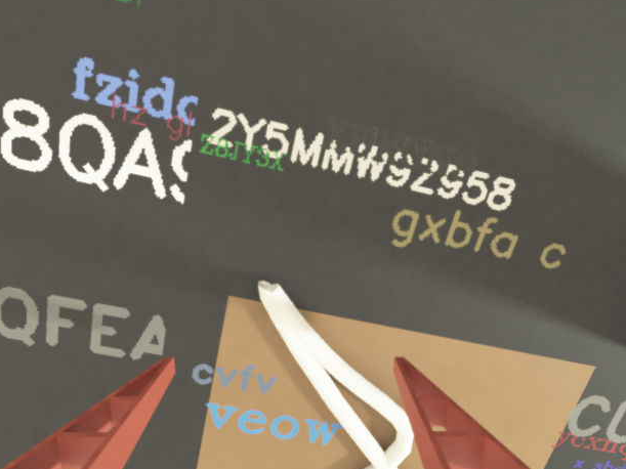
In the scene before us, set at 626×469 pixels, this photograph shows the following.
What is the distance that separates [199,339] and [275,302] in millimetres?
35

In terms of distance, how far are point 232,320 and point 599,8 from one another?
0.507 feet

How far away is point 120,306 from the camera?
129 mm

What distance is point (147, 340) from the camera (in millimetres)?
134

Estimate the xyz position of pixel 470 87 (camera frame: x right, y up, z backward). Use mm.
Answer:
(49, 46, -111)

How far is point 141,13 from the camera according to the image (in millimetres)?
103

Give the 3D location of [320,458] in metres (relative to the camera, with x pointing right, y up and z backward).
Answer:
(0.003, -0.094, -0.152)

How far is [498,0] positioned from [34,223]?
0.532 feet

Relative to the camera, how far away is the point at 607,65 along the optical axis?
0.363ft

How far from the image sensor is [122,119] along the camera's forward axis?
0.365 ft

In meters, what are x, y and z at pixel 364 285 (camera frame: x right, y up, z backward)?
(0.019, -0.018, -0.130)

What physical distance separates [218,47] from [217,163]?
3.4 cm

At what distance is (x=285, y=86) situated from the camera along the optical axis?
0.361 ft

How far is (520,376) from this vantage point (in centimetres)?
14.3

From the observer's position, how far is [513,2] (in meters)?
0.105

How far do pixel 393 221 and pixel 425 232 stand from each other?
0.012 meters

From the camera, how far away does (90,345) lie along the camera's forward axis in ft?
0.438

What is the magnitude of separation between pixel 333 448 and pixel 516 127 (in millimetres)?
141
